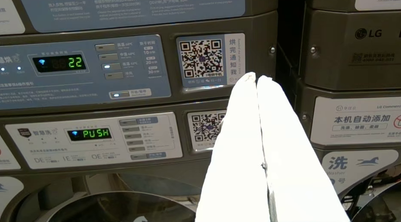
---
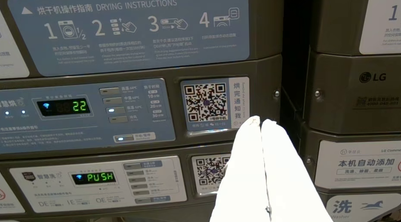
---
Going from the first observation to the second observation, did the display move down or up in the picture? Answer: down
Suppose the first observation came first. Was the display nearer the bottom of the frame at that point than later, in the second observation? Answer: no
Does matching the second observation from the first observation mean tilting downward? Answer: no
